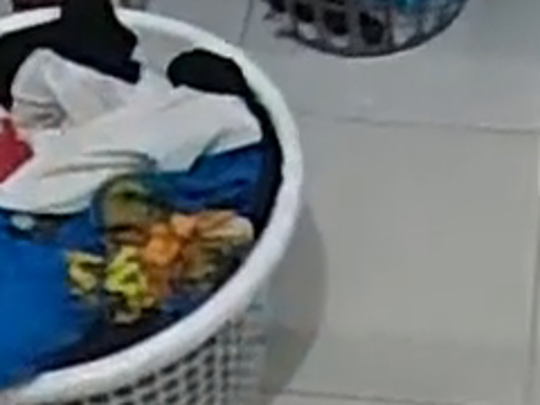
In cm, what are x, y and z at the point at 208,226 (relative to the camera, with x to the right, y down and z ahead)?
(-5.0, 1.9, 126.8)

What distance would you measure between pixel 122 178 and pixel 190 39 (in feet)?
0.83

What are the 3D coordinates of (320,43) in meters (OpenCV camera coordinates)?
(0.061, -0.192, 1.858)

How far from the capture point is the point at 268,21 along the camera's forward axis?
6.262 feet

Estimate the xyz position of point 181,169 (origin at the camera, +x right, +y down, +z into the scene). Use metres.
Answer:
(-0.073, -0.027, 1.283)

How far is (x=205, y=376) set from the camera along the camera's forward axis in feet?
4.45

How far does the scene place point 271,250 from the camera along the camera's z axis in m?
1.30

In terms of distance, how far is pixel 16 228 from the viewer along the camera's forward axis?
1.25m

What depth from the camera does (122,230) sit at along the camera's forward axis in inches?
49.19

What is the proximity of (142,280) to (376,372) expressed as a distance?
400 mm

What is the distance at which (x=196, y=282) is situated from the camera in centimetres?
124.7

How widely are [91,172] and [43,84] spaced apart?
0.09 meters

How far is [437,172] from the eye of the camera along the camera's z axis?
5.968 feet

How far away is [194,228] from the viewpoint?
1.26 meters

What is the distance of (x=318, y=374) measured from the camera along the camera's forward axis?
60.49 inches

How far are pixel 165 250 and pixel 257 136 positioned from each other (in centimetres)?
14.2
